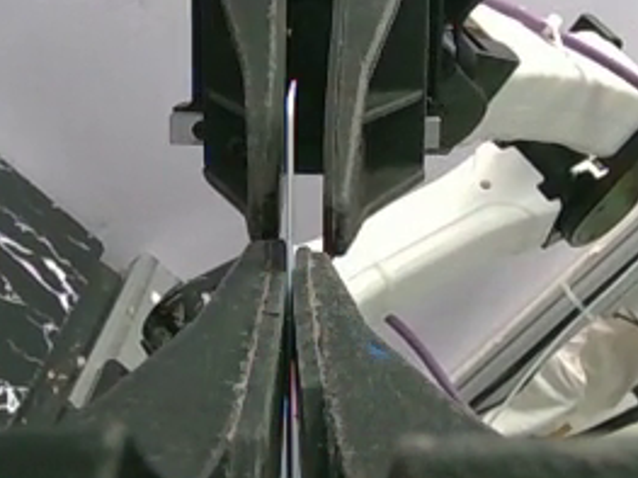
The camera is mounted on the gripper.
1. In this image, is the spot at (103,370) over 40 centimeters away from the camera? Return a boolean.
true
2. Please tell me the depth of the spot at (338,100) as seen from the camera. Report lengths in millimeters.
I'd estimate 211 millimeters.
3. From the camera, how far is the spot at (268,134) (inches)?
Looks like 8.1 inches.
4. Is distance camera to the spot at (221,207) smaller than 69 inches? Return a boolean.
true
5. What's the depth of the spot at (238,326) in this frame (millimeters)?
Its depth is about 108 millimeters.
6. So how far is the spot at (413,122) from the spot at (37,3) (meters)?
About 0.574 meters.
